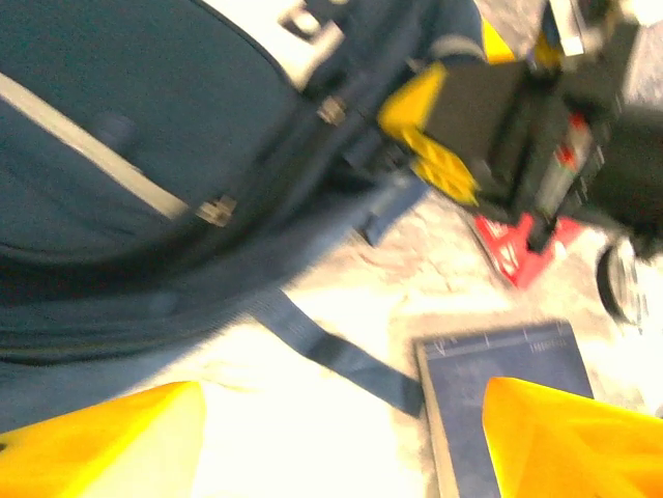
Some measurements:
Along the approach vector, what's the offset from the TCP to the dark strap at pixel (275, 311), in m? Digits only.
0.153
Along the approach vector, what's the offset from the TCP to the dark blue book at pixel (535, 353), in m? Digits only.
0.214
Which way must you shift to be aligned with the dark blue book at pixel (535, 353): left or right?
right
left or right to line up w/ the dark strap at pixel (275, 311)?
left
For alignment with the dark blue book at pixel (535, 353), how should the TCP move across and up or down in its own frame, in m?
right: 0.171 and down: 0.163
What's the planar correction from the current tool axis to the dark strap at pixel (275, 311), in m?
left: 0.043 and down: 0.079
